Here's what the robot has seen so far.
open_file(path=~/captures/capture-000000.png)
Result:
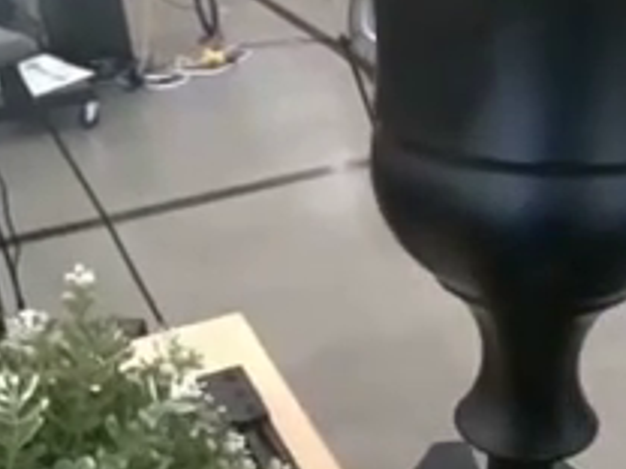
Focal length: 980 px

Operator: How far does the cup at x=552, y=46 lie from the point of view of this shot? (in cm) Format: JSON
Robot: {"result_cm": 7.0}
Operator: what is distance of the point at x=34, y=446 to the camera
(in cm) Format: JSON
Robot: {"result_cm": 31.7}
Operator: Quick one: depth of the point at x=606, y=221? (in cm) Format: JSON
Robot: {"result_cm": 7.4}
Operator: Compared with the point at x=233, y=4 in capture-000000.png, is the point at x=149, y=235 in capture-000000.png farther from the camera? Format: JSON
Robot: {"result": false}
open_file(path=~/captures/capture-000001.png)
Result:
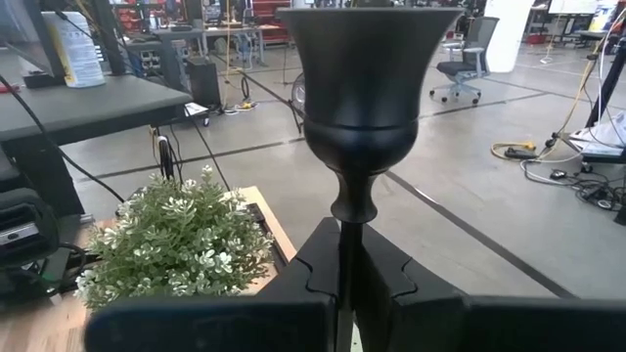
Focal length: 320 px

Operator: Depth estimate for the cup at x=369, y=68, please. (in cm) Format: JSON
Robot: {"result_cm": 6.7}
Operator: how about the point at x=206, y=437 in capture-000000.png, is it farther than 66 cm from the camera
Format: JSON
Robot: {"result": false}
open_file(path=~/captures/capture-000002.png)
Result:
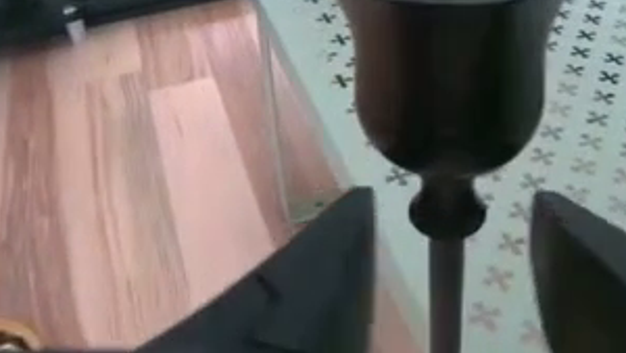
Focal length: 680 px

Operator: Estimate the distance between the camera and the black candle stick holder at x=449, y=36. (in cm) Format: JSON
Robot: {"result_cm": 6.4}
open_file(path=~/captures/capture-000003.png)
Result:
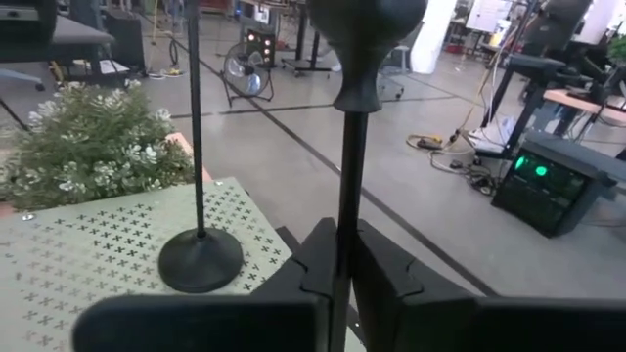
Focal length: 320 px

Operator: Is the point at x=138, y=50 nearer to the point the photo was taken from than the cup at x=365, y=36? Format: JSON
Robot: {"result": false}
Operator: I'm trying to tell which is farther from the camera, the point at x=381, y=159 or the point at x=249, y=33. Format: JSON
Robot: {"result": "point at x=249, y=33"}
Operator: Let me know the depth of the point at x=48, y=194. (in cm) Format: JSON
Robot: {"result_cm": 30.9}
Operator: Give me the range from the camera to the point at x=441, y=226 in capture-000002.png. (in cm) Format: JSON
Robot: {"result_cm": 9.2}
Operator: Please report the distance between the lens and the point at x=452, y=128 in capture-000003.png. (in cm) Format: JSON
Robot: {"result_cm": 375.9}
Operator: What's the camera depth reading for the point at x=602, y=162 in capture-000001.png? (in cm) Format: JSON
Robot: {"result_cm": 241.4}
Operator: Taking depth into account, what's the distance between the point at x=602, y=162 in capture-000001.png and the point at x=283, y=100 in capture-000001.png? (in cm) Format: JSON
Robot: {"result_cm": 333.5}
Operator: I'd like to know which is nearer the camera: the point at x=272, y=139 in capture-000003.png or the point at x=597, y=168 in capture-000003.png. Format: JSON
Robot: {"result": "point at x=597, y=168 in capture-000003.png"}
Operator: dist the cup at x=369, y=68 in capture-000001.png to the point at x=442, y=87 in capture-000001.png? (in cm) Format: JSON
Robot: {"result_cm": 491.5}
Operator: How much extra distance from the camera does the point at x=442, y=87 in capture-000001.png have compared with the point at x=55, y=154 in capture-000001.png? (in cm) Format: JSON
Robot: {"result_cm": 372.1}
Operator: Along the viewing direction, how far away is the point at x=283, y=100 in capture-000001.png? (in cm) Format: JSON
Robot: {"result_cm": 426.5}
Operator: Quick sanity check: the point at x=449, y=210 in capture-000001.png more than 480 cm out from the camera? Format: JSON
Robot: {"result": false}
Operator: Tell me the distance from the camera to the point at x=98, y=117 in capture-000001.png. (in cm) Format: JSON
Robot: {"result_cm": 76.6}
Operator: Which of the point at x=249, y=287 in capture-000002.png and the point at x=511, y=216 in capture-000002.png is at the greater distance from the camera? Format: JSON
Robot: {"result": "point at x=511, y=216 in capture-000002.png"}
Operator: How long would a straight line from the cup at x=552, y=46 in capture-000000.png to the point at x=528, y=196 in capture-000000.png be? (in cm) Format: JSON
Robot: {"result_cm": 1.1}
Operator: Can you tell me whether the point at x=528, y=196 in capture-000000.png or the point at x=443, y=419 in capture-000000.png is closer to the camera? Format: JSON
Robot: {"result": "point at x=528, y=196 in capture-000000.png"}
